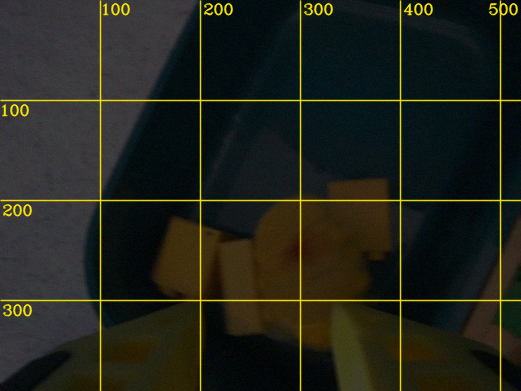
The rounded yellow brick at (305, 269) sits 0.06 metres from the gripper's fingertips.
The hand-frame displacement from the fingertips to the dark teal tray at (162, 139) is 0.06 metres left, 0.02 metres up and 0.10 metres forward.
